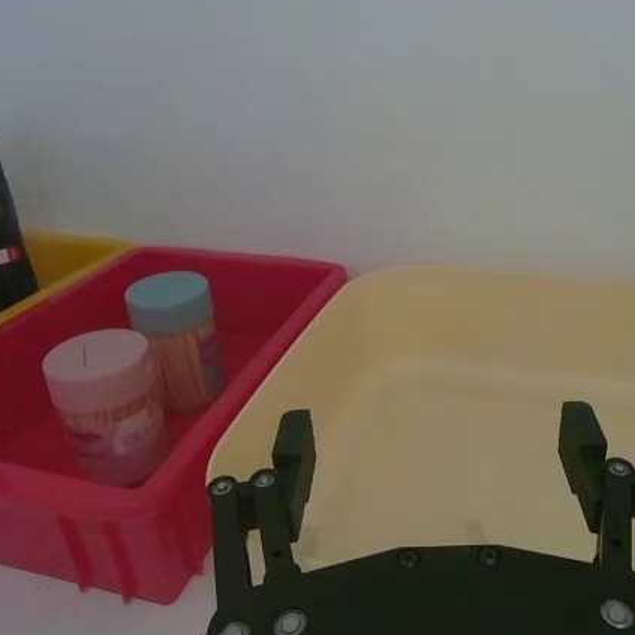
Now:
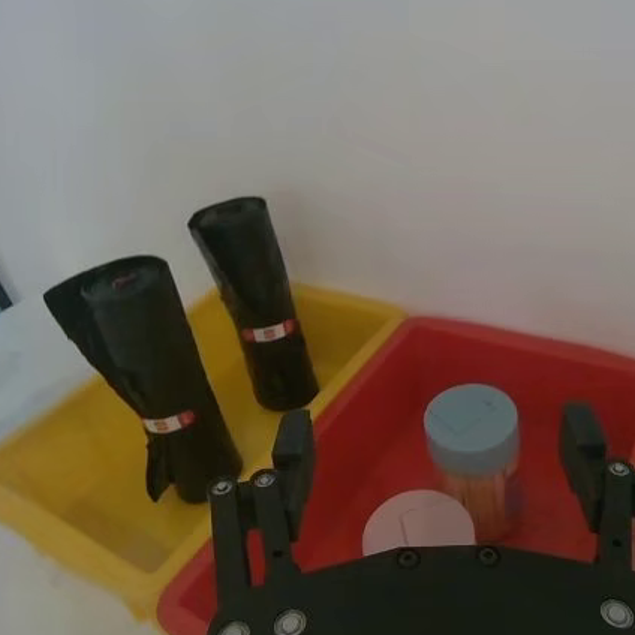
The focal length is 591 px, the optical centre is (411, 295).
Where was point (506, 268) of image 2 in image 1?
[217, 195]
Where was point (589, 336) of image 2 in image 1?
[286, 250]
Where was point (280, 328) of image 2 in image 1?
[4, 254]
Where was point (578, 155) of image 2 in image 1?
[260, 90]
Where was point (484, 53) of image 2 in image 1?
[183, 6]
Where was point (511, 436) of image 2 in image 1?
[200, 299]
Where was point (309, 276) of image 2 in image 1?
[43, 221]
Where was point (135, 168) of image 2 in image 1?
out of view
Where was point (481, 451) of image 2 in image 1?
[170, 307]
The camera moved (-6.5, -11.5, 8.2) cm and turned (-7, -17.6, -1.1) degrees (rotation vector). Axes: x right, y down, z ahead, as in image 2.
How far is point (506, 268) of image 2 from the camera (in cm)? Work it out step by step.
In image 1: (217, 195)
Lens distortion: small
Without the rotation = (217, 195) rotated by (7, 17.6, 1.1) degrees = (405, 123)
Parallax in y = 123 - 268 = -145 px
Pixels from centre = 123 - 295 = -172 px
Depth = (focal length * move down - pixels from centre * move ahead) / parallax = (591 * (-11.5) - (-172) * 8.2) / (-145) = (-6796.5 - (-1410.4)) / (-145) = -5386.1 / (-145) = 37.1 cm
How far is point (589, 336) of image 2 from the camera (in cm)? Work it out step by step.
In image 1: (286, 250)
Lens distortion: small
Without the rotation = (286, 250) rotated by (7, 17.6, 1.1) degrees = (471, 177)
Parallax in y = 177 - 336 = -159 px
Pixels from centre = 177 - 295 = -118 px
Depth = (focal length * move down - pixels from centre * move ahead) / parallax = (591 * (-11.5) - (-118) * 8.2) / (-159) = (-6796.5 - (-967.6)) / (-159) = -5828.9 / (-159) = 36.7 cm
